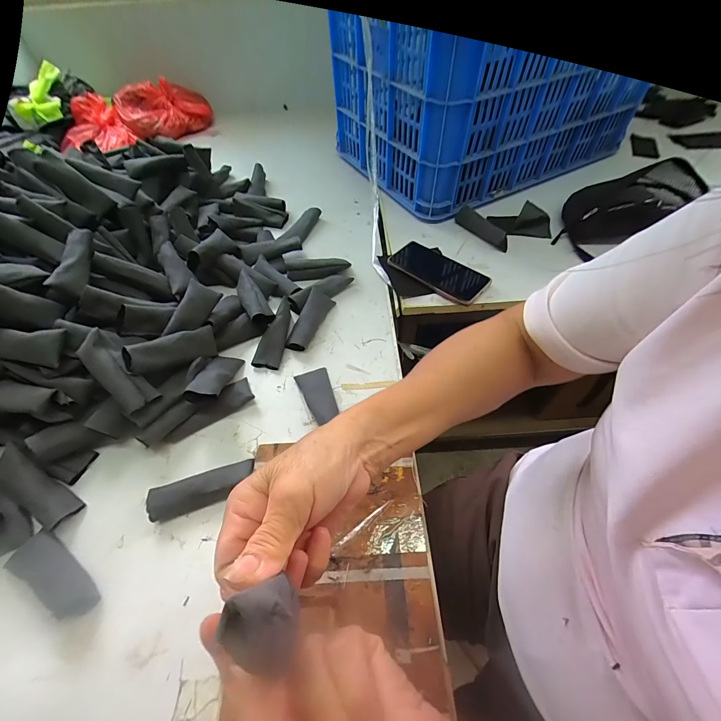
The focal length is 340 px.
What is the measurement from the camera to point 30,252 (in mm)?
455

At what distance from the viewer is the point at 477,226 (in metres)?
0.649

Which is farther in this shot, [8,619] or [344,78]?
[344,78]

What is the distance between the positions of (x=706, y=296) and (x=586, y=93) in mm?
669

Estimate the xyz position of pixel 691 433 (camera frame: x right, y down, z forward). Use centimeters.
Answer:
(17.7, 3.9, 18.3)

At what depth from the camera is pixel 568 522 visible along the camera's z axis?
0.297 m

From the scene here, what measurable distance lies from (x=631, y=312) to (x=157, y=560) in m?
0.456

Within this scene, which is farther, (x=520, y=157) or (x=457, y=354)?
(x=520, y=157)

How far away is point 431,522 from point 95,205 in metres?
0.687

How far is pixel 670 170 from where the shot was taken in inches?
22.90

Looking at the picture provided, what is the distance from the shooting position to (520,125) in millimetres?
593

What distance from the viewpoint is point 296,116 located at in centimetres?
104.2

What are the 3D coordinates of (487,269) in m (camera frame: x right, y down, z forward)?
(0.216, -0.155, 0.583)

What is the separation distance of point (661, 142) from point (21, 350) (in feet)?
4.293

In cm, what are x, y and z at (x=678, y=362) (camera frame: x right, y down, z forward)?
(17.4, 0.1, 18.7)

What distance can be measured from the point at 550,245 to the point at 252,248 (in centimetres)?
52.6

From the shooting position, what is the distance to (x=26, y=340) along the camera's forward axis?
37.6 cm

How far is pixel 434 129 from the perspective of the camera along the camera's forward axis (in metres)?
0.595

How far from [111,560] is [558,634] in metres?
0.411

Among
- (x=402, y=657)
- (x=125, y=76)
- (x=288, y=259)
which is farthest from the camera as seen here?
(x=125, y=76)

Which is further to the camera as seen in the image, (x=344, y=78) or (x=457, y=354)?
(x=344, y=78)

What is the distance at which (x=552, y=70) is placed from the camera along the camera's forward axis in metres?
0.543

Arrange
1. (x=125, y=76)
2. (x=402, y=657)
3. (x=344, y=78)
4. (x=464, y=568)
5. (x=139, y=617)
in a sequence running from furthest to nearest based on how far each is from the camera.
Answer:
(x=125, y=76) > (x=344, y=78) > (x=464, y=568) > (x=139, y=617) > (x=402, y=657)
